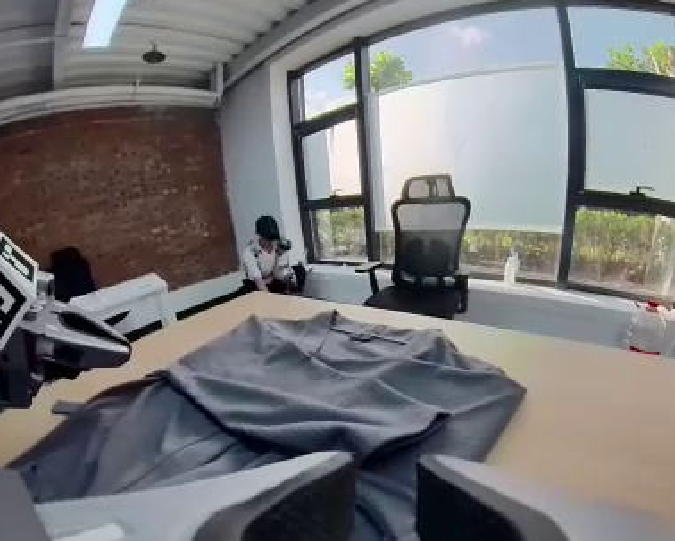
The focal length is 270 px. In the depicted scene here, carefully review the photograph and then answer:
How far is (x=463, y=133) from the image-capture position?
1.88 m

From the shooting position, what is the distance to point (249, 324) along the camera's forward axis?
0.50 m

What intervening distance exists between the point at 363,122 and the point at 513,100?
124.9cm

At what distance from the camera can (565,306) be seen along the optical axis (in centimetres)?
134.1

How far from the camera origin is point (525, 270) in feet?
5.81

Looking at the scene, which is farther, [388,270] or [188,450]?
[388,270]

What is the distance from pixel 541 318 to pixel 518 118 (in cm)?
143.6

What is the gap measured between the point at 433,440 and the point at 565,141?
2.14m

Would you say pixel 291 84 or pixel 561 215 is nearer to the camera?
pixel 561 215

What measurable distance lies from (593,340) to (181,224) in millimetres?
4139

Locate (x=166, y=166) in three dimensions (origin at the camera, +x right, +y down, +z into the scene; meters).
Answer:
(-1.987, -1.245, 2.966)

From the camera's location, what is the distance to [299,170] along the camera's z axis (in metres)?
2.99

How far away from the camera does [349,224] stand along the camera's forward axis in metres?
2.81

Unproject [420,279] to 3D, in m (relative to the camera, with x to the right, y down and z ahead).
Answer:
(0.559, 0.051, 1.769)

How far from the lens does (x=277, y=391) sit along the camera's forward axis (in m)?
0.29

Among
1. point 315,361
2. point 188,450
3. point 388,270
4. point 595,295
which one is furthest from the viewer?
point 388,270

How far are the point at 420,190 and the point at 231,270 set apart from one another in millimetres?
2852

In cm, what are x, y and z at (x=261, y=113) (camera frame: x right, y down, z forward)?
(-84.1, -169.2, 280.6)

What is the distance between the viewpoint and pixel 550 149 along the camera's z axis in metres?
1.47

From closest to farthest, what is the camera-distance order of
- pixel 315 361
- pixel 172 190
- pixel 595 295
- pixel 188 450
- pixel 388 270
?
pixel 188 450
pixel 315 361
pixel 595 295
pixel 388 270
pixel 172 190

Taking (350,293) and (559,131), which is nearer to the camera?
(559,131)

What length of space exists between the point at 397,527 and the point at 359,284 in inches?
92.90

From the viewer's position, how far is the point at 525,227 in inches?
67.20
